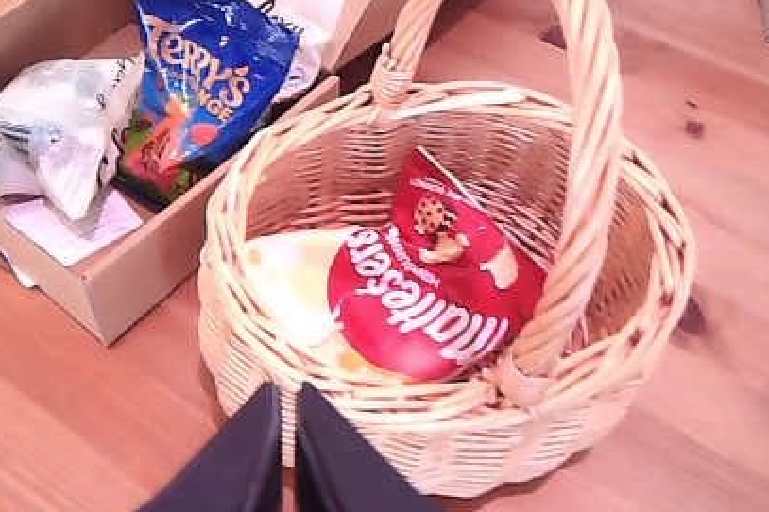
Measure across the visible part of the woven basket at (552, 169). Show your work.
Actual size ≈ 19.1 cm
Edges: (328, 104), (632, 396)
Size in the image = √((632 - 328)² + (396 - 104)²) = 422 px
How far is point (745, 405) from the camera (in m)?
0.46
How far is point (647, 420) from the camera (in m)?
0.45
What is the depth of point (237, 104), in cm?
46.6
